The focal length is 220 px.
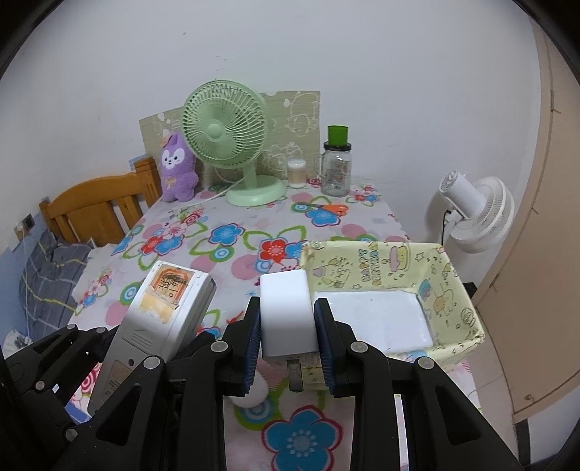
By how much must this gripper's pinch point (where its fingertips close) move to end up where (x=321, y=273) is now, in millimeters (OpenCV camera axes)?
(43, -2, 167)

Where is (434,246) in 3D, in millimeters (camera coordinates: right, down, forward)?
(200, -3, 260)

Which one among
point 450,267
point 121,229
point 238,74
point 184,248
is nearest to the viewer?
point 450,267

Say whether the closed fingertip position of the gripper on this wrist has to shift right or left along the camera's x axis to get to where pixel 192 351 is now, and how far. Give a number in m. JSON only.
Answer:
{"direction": "left", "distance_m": 0.052}

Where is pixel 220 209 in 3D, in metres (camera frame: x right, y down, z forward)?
(-0.179, -0.101, 0.564)

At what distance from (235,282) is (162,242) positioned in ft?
0.79

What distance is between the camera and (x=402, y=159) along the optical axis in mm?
636

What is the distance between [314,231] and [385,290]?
0.20 meters

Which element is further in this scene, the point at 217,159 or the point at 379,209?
the point at 379,209

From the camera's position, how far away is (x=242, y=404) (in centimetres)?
19.8

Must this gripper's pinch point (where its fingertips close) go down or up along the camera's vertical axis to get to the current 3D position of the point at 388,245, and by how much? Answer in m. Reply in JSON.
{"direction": "up", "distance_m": 0.039}

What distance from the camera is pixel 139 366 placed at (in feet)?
0.20

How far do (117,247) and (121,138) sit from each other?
44.2 centimetres

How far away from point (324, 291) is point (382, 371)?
0.26 m

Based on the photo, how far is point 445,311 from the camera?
218 millimetres

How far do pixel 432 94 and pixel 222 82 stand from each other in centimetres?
62.8

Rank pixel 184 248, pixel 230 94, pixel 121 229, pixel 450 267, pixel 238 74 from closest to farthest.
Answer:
pixel 450 267 → pixel 230 94 → pixel 184 248 → pixel 238 74 → pixel 121 229

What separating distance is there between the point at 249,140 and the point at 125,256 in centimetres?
39.7

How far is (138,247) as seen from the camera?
0.46 metres

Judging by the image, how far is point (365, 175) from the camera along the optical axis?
682mm

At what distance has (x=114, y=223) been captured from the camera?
77.0cm

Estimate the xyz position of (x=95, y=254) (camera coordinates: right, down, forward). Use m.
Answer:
(-0.658, 0.021, 0.552)

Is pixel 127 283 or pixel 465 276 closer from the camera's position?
pixel 127 283

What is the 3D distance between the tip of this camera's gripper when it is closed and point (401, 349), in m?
0.21

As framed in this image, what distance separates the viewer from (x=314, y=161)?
66.2 centimetres

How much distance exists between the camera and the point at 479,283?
3.382 ft
